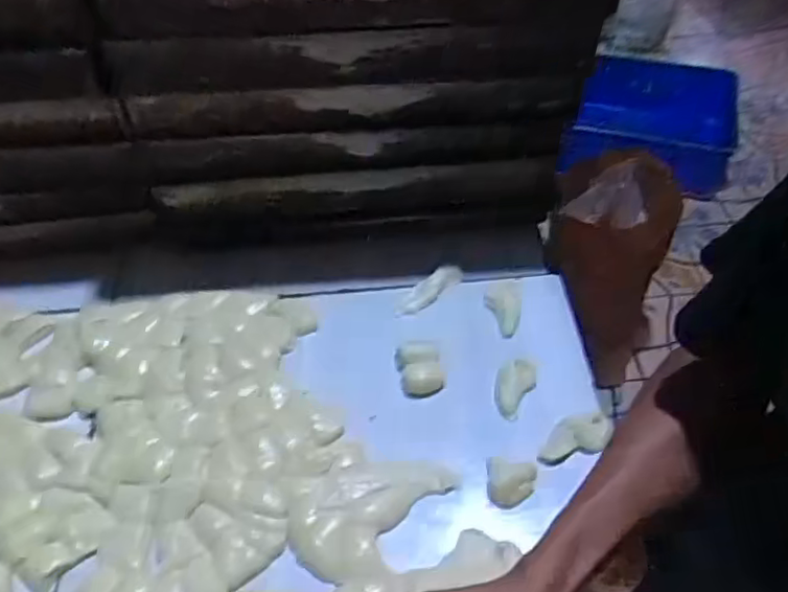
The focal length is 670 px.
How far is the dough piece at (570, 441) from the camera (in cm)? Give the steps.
Edge pixels: (539, 450), (613, 429)
Real size ≈ 7.1 cm
Size in the image = sqrt((613 - 539)^2 + (450 - 429)^2) = 77 px
Distance from the camera = focal length * real size / size in the image = 670 * 7.1 / 77 = 61.8 cm
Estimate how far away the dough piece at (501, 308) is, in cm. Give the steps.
Edge pixels: (502, 280), (506, 338)
Real size ≈ 6.2 cm
Size in the image = sqrt((506 - 502)^2 + (338 - 280)^2) = 58 px
Distance from the camera = focal length * real size / size in the image = 670 * 6.2 / 58 = 71.6 cm
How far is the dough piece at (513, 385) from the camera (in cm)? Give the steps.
Edge pixels: (534, 363), (501, 415)
Real size ≈ 6.0 cm
Size in the image = sqrt((534 - 501)^2 + (415 - 363)^2) = 62 px
Distance from the camera = focal length * real size / size in the image = 670 * 6.0 / 62 = 64.8 cm
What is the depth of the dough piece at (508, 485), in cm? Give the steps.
Edge pixels: (503, 457), (503, 508)
Real size ≈ 4.6 cm
Size in the image = 508 - 457 = 51 px
Distance from the camera = focal length * real size / size in the image = 670 * 4.6 / 51 = 60.4 cm
